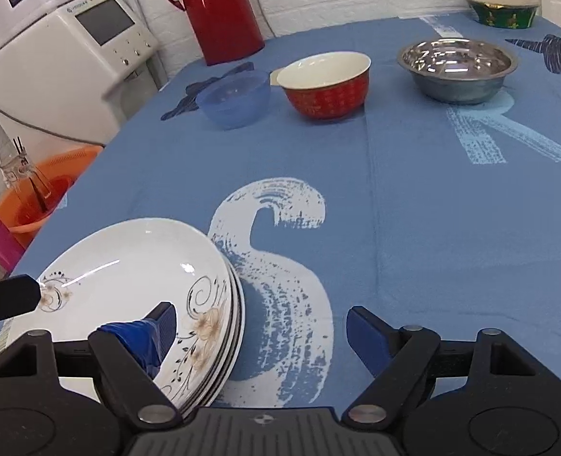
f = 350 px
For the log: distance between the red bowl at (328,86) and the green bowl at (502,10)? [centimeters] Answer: About 47.6 centimeters apart.
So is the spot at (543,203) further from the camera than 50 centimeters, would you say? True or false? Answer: false
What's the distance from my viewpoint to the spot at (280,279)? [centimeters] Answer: The spot at (280,279) sits about 25.2 centimeters away.
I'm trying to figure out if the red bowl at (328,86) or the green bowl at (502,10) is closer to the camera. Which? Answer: It looks like the red bowl is nearer.
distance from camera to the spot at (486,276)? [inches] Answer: It's roughly 8.1 inches from the lens.
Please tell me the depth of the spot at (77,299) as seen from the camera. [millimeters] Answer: It's about 254 millimeters away.
